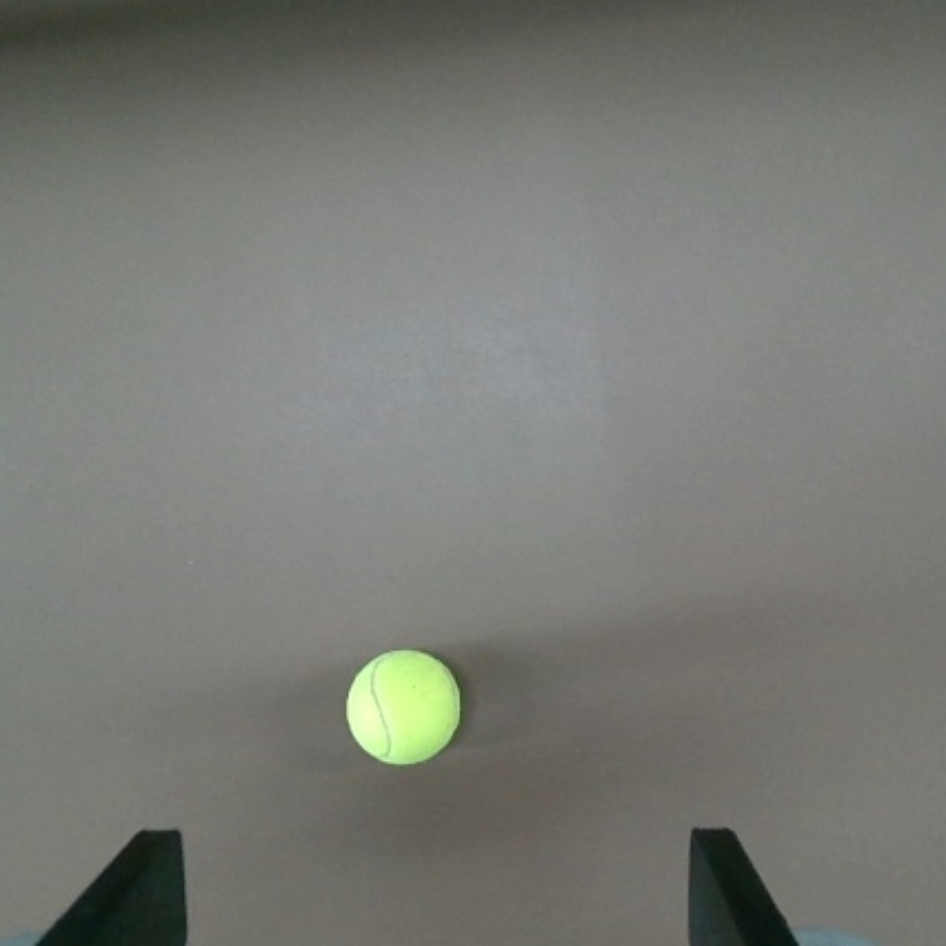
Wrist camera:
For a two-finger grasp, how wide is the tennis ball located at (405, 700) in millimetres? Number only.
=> 64
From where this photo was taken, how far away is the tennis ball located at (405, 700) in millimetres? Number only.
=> 485
